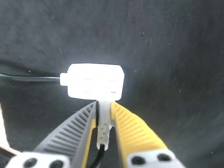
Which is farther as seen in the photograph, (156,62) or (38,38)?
(156,62)

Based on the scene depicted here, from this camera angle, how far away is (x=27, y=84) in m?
0.15

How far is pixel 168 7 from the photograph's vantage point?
143mm

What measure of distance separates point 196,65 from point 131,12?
9.4cm

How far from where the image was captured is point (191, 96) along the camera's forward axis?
0.19 metres

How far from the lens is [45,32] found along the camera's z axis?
0.452 feet

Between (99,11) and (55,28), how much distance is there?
0.04m

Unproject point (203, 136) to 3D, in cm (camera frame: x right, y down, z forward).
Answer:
(13.3, 7.5, 22.3)

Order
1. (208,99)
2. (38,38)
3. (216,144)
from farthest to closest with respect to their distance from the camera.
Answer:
(216,144), (208,99), (38,38)

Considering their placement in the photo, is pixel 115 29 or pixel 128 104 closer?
pixel 115 29

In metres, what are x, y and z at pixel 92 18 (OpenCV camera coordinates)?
(-0.013, -0.055, 0.138)

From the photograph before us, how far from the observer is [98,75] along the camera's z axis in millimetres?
132

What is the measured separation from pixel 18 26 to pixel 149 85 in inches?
5.37

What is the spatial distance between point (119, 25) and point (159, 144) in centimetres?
10.5

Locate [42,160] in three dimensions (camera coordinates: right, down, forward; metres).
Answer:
(-0.029, 0.034, 0.069)

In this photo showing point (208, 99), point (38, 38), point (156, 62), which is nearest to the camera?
point (38, 38)

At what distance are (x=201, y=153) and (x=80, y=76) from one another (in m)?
0.22

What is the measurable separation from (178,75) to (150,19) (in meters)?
0.07

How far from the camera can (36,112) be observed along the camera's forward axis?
0.17 meters

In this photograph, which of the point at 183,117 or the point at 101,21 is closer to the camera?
the point at 101,21

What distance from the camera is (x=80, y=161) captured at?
0.08m

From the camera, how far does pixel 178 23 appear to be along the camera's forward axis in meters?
0.15

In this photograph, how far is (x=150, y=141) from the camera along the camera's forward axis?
0.09m
